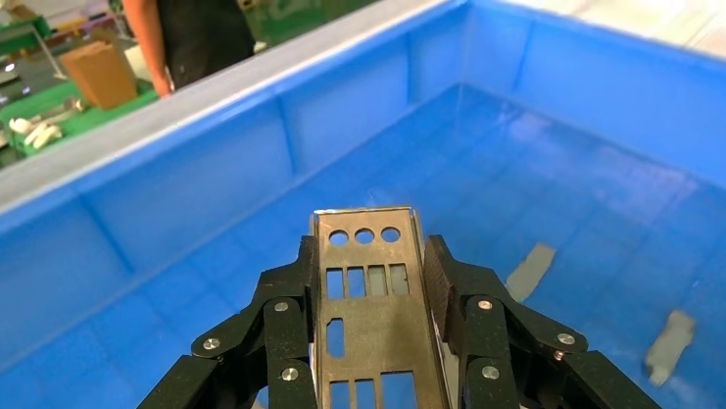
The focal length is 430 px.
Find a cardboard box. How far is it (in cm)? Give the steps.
Location: (101, 74)
Edge pixels: (79, 90), (121, 61)
Apparent span = sqrt((121 - 79)**2 + (90 - 61)**2) = 51 px
Real span ~ 23.5 cm
Distance from the camera = focal length * real span / apparent span = 430 * 23.5 / 51 = 198.1 cm
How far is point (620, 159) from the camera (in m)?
0.297
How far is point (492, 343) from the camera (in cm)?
10.1
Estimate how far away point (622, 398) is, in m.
0.086
